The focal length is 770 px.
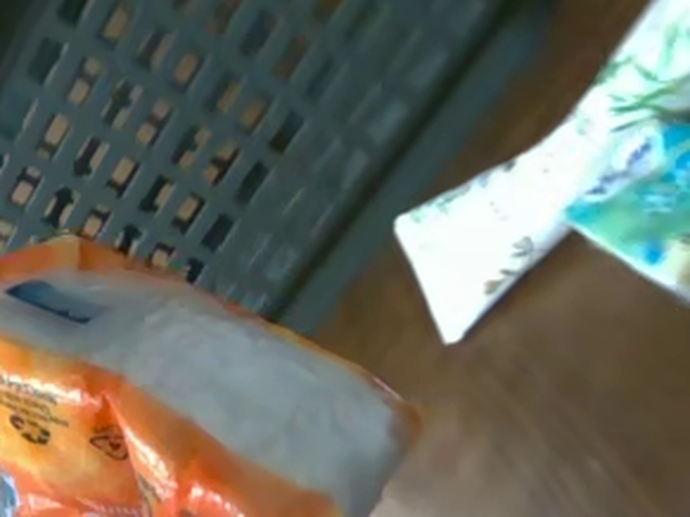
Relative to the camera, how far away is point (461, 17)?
46.6cm

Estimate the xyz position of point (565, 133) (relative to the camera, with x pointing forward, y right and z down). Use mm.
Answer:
(331, 86, -49)

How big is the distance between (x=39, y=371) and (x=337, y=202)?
0.418 meters

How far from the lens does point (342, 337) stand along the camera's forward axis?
1.599ft

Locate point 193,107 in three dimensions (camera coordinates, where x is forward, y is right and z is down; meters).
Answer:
(0.440, -0.088, -0.086)

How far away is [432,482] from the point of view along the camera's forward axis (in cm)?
34.5

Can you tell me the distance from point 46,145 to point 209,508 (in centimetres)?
40.4

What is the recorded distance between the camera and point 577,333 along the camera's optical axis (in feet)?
1.073

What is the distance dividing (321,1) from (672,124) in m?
0.206

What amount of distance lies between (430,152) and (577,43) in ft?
0.326

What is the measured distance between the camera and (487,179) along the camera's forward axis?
1.204 feet

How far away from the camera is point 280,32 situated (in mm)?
438

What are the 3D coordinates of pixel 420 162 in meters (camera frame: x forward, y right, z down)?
(0.498, 0.044, -0.059)

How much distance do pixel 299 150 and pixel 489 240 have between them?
15.3 cm

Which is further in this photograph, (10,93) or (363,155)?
(363,155)

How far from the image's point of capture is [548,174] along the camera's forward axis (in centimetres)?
33.8

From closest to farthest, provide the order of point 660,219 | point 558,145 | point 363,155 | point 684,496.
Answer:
point 684,496
point 660,219
point 558,145
point 363,155

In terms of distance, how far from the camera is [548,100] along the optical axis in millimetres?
443

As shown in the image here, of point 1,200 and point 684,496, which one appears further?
point 1,200

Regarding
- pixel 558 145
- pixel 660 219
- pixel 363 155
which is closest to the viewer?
pixel 660 219

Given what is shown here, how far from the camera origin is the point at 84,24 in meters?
0.398

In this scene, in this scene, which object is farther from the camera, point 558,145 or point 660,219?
point 558,145

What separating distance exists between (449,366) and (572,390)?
80mm
